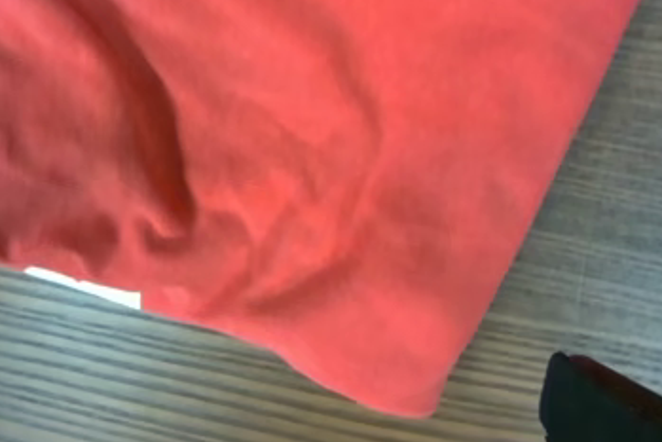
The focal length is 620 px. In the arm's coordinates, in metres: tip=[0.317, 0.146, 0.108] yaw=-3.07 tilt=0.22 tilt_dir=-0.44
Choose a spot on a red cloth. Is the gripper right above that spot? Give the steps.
Red cloth: pixel (224, 59)
Going straight down, the gripper lands at: (326, 165)
Error right in the image ≈ -0.033 m
Error up in the image ≈ 0.032 m
Image right, in the arm's axes = (cos(yaw), sin(yaw)) = (cos(-3.07), sin(-3.07)) = (-0.997, -0.072)
Image up, in the arm's axes = (-sin(yaw), cos(yaw)) = (0.072, -0.997)
Move = error right * image right + error up * image up = -0.033 * (-0.997, -0.072) + 0.032 * (0.072, -0.997) = (0.035, -0.030) m
Target = tip + move = (0.317, 0.146) + (0.035, -0.030) = (0.352, 0.116) m
Length of the move = sqrt(0.035^2 + (-0.030)^2) = 0.046 m
Lined up (within 0.02 m)? 0.046 >= 0.02, so no
